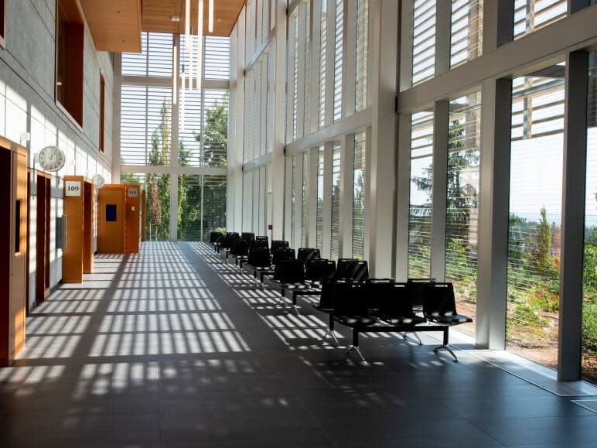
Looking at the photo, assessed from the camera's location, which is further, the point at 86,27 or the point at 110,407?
the point at 86,27

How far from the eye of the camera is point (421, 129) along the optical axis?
10.1 m

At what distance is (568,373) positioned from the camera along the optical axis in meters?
6.29

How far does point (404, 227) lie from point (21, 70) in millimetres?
5945

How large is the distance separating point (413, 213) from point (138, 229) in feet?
51.7

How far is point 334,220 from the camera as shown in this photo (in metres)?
14.1

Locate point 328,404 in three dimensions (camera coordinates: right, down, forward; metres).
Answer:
(0.24, 1.44, 5.44)

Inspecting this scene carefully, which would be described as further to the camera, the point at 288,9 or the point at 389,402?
the point at 288,9

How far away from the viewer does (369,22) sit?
11.3 metres

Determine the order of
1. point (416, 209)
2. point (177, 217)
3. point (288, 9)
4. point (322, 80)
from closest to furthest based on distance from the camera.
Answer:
point (416, 209)
point (322, 80)
point (288, 9)
point (177, 217)

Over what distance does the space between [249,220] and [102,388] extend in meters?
21.3

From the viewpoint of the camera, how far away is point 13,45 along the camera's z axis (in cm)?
834

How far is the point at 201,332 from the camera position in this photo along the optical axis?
8583 millimetres

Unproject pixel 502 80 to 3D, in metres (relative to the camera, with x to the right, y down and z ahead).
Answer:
(2.23, -1.58, 7.56)

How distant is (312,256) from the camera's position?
14.0m

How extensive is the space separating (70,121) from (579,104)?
454 inches

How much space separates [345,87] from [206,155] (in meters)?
19.8

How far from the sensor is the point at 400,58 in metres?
10.6

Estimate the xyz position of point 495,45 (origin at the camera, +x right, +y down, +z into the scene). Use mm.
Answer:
(2151, -1957, 7549)

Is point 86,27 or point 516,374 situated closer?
point 516,374

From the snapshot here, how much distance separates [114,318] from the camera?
9.51 metres

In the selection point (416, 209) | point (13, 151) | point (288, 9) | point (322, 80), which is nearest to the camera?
point (13, 151)

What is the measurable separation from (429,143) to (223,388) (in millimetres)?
5263
